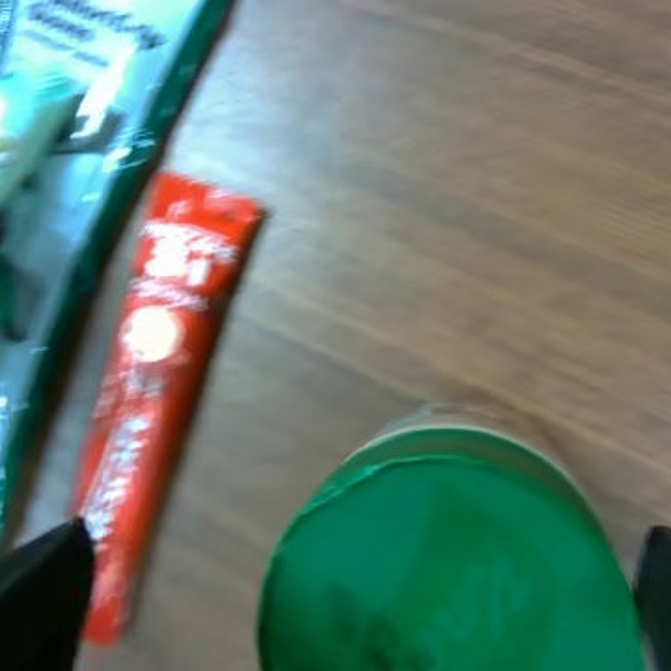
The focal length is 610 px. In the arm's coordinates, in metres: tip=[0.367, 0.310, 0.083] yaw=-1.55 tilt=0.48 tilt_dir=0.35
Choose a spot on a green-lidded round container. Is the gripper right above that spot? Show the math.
Green-lidded round container: pixel (448, 558)
Where the gripper would land: (369, 544)
Error right in the image ≈ 0.013 m
Error up in the image ≈ -0.001 m
Image right, in the arm's axes = (cos(yaw), sin(yaw)) = (cos(-1.55), sin(-1.55)) = (0.021, -1.000)
Image up, in the arm's axes = (-sin(yaw), cos(yaw)) = (1.000, 0.021)
Move = error right × image right + error up × image up = 0.013 × (0.021, -1.000) + (-0.001) × (1.000, 0.021) = (-0.001, -0.013) m
New position = tip + move = (0.367, 0.310) + (-0.001, -0.013) = (0.366, 0.297) m
Distance to move = √((-0.001)² + (-0.013)²) = 0.013 m
Lined up (within 0.02 m)? 0.013 < 0.02, so yes
